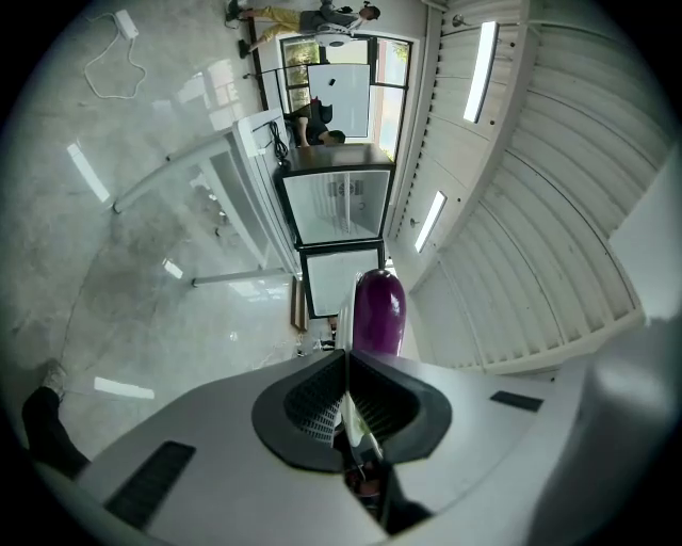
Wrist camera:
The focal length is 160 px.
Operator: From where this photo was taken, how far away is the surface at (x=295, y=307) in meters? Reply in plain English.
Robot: Close to 3.00 metres.
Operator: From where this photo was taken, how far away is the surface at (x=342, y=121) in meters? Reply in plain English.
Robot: Close to 2.08 metres.
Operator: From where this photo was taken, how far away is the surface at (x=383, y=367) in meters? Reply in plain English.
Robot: Close to 0.08 metres.
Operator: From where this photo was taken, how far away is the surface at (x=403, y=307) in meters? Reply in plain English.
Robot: Close to 0.12 metres.
